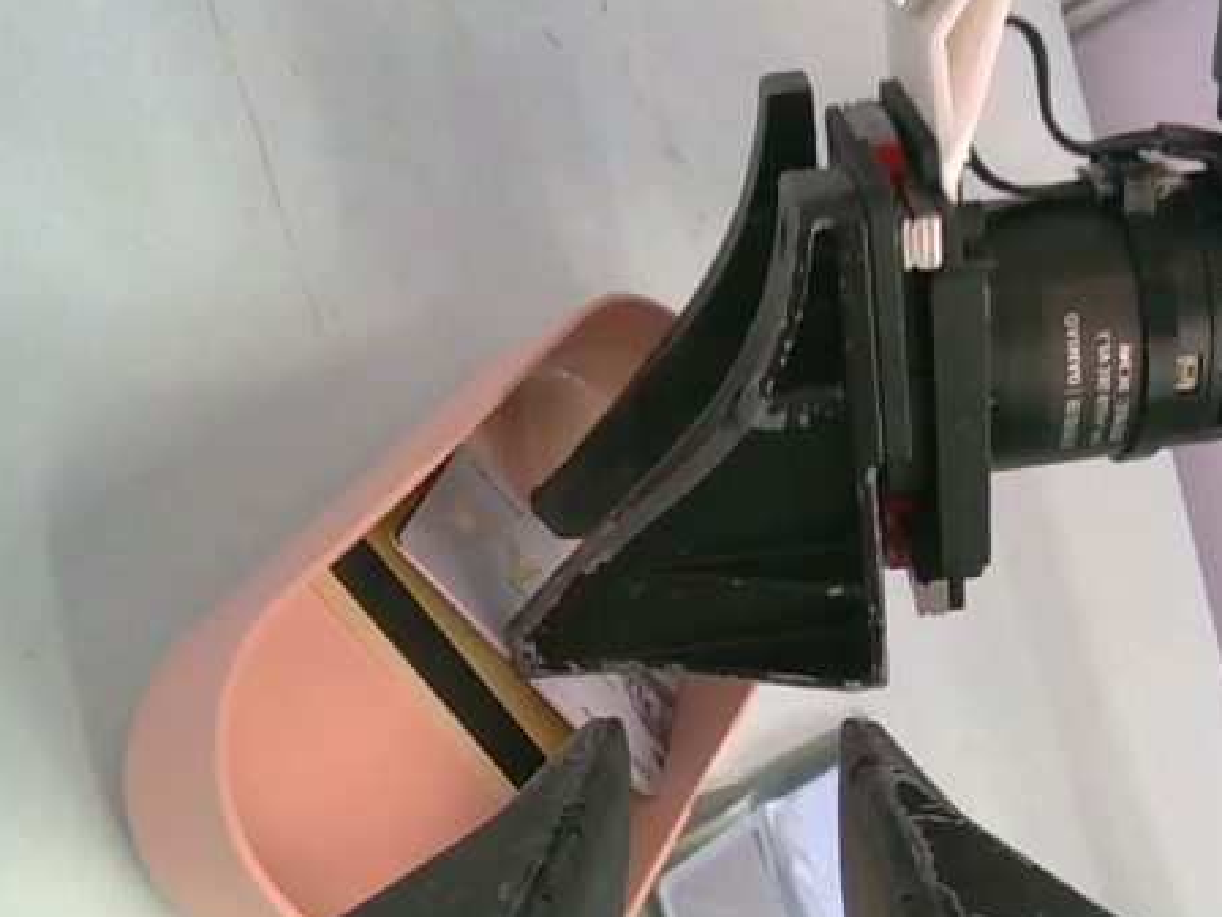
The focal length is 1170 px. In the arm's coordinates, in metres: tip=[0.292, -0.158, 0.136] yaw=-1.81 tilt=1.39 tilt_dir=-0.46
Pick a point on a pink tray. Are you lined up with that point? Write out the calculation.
Pink tray: at (308, 787)
Going straight down, the gripper lands at: (222, 864)
Offset right in the picture ~ 0.013 m
Offset up in the picture ~ 0.017 m
Picture right, in the arm's axes = (cos(yaw), sin(yaw)) = (cos(-1.81), sin(-1.81)) = (-0.237, -0.972)
Picture up, in the arm's axes = (-sin(yaw), cos(yaw)) = (0.972, -0.237)
Move = offset right * picture right + offset up * picture up = 0.013 * (-0.237, -0.972) + 0.017 * (0.972, -0.237) = (0.013, -0.017) m
New position = tip + move = (0.292, -0.158) + (0.013, -0.017) = (0.305, -0.175) m
Length of the move = sqrt(0.013**2 + (-0.017)**2) = 0.021 m
Lined up (within 0.02 m)? 0.021 >= 0.02, so no
